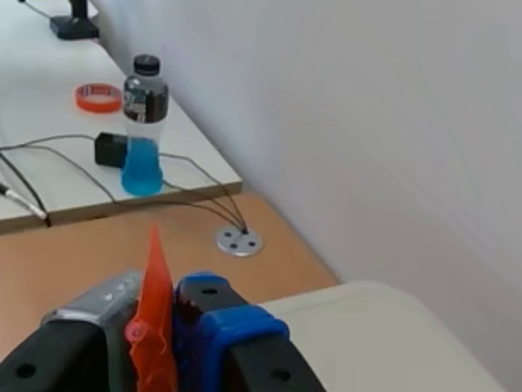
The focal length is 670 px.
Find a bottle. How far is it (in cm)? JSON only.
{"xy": [146, 90], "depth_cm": 97.7}
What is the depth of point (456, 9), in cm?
72.1
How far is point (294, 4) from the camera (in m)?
0.979
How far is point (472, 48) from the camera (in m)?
0.712
